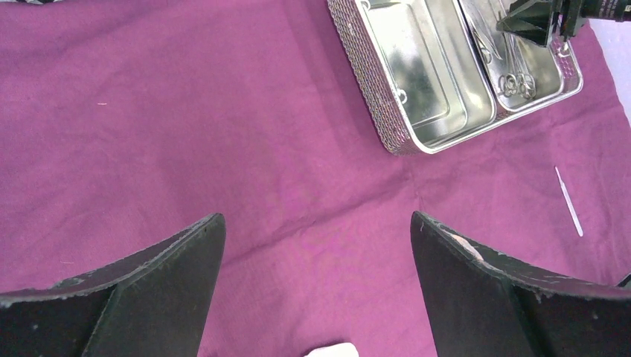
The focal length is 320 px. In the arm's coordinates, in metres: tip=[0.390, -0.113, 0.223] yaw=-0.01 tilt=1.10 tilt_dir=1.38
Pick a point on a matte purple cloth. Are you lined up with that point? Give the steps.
Matte purple cloth: pixel (184, 111)
Where the gripper would land if lowered straight down: (253, 230)
Error right in the image ≈ -0.075 m
Error up in the image ≈ 0.121 m
Image right, in the arm's axes = (cos(yaw), sin(yaw)) = (cos(-0.01), sin(-0.01)) = (1.000, -0.010)
Image up, in the arm's axes = (-sin(yaw), cos(yaw)) = (0.010, 1.000)
Move = error right · image right + error up · image up = -0.075 · (1.000, -0.010) + 0.121 · (0.010, 1.000) = (-0.074, 0.122) m
Target = tip + move = (0.390, -0.113) + (-0.074, 0.122) = (0.316, 0.009) m
Distance to move = √((-0.074)² + 0.122²) = 0.143 m
Lined up (within 0.02 m)? 0.143 ≥ 0.02, so no
